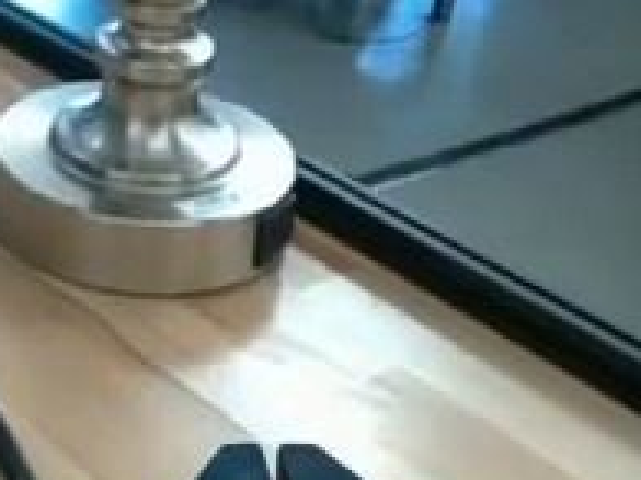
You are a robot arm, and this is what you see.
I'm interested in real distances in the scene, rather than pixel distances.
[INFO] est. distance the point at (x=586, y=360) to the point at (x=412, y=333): 2.5 inches.
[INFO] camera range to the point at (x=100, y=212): 15.4 inches.
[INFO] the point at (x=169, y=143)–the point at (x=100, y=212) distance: 1.7 inches.
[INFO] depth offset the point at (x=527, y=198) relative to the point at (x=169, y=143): 87.7 inches.
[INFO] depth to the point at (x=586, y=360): 16.2 inches.
